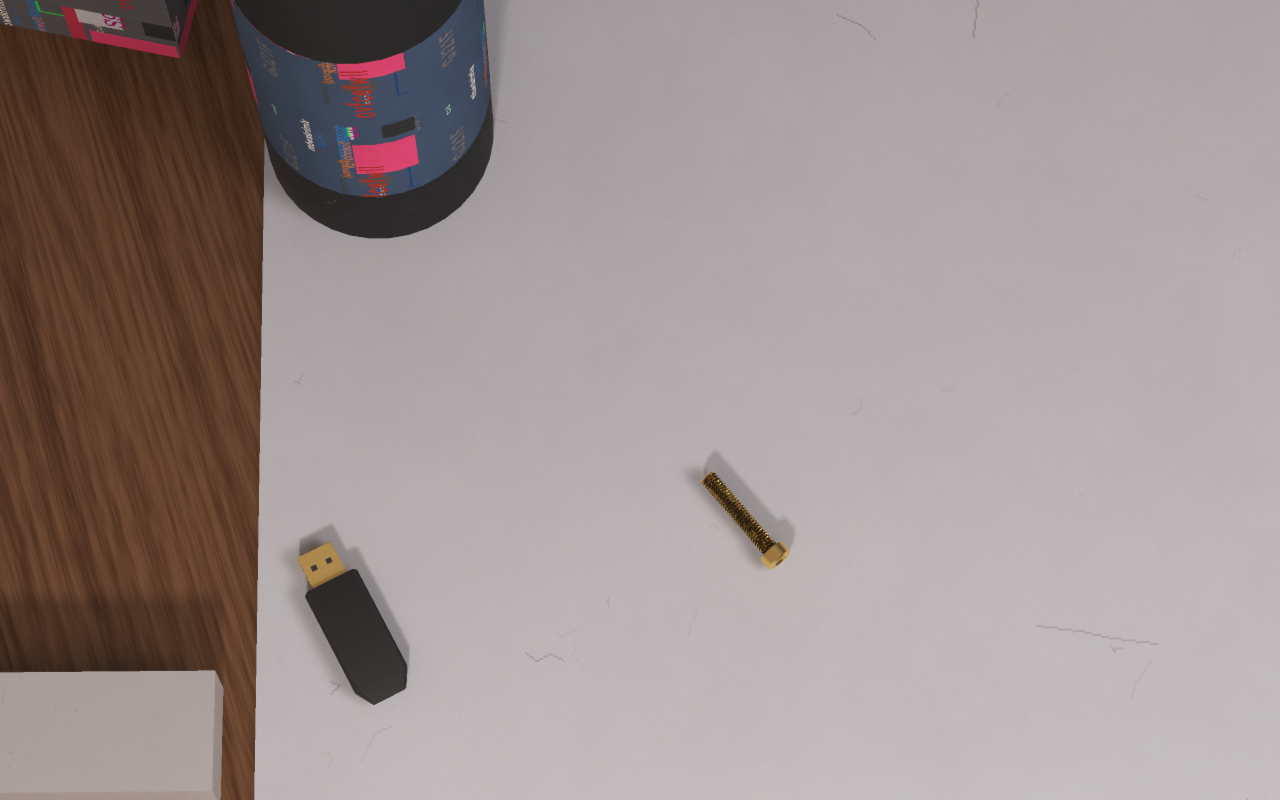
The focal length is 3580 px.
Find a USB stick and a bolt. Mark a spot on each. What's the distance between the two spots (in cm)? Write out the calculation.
USB stick: at (353, 626), depth ≈ 114.0 cm
Bolt: at (746, 522), depth ≈ 115.3 cm
Gap across the image ≈ 13.0 cm
Depth gap = 115.3 - 114.0 = 1.3 cm
Total distance = sqrt(gap across the image^2 + depth gap^2) = sqrt(13.0^2 + 1.3^2) = 13.1 cm
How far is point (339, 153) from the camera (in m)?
1.115
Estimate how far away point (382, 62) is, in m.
1.047
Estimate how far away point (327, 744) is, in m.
1.137
